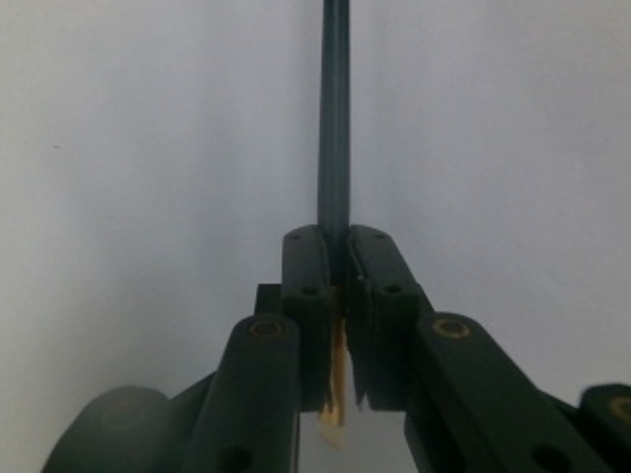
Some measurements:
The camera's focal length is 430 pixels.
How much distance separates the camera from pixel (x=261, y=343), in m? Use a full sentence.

From the lens, pixel (x=261, y=343) is about 0.064 meters away.

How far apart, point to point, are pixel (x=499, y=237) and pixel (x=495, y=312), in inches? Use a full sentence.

From pixel (x=499, y=237) to pixel (x=495, y=312) it is 0.9 inches.

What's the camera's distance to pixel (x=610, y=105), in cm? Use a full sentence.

The range from the camera to pixel (x=610, y=105) is 12.9 centimeters.

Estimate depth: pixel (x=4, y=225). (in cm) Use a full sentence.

The camera sees pixel (x=4, y=225) at a depth of 13.4 centimeters.

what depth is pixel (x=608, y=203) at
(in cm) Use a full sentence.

The z-distance from the camera to pixel (x=608, y=203) is 13.0 centimeters.

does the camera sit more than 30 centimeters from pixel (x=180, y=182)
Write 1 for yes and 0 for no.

0

